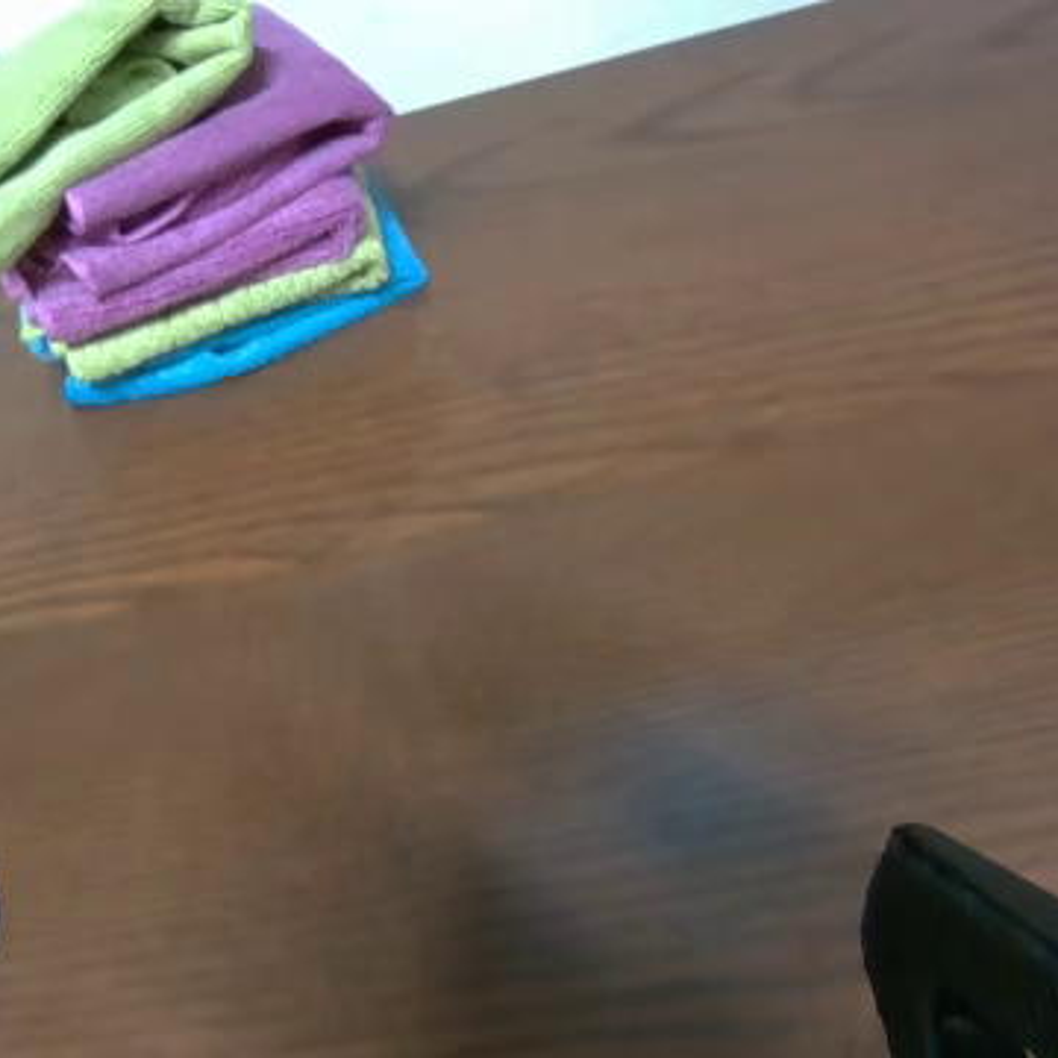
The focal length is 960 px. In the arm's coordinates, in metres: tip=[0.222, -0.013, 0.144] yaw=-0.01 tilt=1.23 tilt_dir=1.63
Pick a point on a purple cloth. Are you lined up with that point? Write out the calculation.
Purple cloth: at (230, 207)
Spot straight below the gripper: below the image
Error right in the image ≈ -0.095 m
Error up in the image ≈ 0.327 m
Image right, in the arm's axes = (cos(yaw), sin(yaw)) = (cos(-0.01), sin(-0.01)) = (1.000, -0.010)
Image up, in the arm's axes = (-sin(yaw), cos(yaw)) = (0.010, 1.000)
Move = error right × image right + error up × image up = -0.095 × (1.000, -0.010) + 0.327 × (0.010, 1.000) = (-0.092, 0.328) m
New position = tip + move = (0.222, -0.013) + (-0.092, 0.328) = (0.130, 0.315) m
Distance to move = √((-0.092)² + 0.328²) = 0.341 m
Lined up (within 0.02 m)? 0.341 ≥ 0.02, so no
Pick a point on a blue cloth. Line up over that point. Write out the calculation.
Blue cloth: at (265, 339)
Spot straight below the gripper: below the image
Error right in the image ≈ -0.097 m
Error up in the image ≈ 0.316 m
Image right, in the arm's axes = (cos(yaw), sin(yaw)) = (cos(-0.01), sin(-0.01)) = (1.000, -0.010)
Image up, in the arm's axes = (-sin(yaw), cos(yaw)) = (0.010, 1.000)
Move = error right × image right + error up × image up = -0.097 × (1.000, -0.010) + 0.316 × (0.010, 1.000) = (-0.094, 0.317) m
New position = tip + move = (0.222, -0.013) + (-0.094, 0.317) = (0.128, 0.304) m
Distance to move = √((-0.094)² + 0.317²) = 0.331 m
Lined up before the move (within 0.02 m)? 0.331 ≥ 0.02, so no
